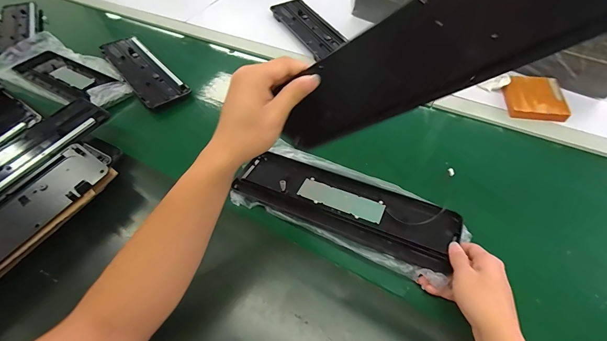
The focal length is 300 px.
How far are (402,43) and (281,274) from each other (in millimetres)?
341

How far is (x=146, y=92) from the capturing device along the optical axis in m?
0.714

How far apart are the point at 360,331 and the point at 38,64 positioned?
105.5 cm

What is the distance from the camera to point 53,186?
0.490 m

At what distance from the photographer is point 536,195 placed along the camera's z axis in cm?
49.5

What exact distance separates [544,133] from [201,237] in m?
0.652

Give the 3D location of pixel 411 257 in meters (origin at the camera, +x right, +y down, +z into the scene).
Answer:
(0.152, 0.122, 0.426)

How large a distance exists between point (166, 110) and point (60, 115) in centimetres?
19.5

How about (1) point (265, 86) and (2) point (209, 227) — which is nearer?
(1) point (265, 86)

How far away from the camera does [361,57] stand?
0.288 m

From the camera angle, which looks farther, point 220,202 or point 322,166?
point 322,166

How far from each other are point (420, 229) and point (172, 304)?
35.2cm

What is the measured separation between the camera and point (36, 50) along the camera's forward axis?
2.835 feet

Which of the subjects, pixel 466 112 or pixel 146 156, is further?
pixel 146 156

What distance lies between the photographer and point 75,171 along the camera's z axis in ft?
1.663

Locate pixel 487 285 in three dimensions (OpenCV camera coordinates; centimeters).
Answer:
(20.4, 12.7, 33.6)

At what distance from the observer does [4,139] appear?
562mm

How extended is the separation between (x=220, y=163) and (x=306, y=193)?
0.219m

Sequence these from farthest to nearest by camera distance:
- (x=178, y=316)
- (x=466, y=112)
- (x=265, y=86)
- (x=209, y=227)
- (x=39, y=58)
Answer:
(x=39, y=58) > (x=466, y=112) > (x=178, y=316) > (x=209, y=227) > (x=265, y=86)

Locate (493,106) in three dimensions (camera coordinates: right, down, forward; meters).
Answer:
(0.384, -0.129, 0.615)

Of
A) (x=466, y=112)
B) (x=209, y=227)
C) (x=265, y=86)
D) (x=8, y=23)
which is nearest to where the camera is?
(x=265, y=86)

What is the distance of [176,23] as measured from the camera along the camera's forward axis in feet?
3.177

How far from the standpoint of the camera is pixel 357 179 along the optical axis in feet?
1.707
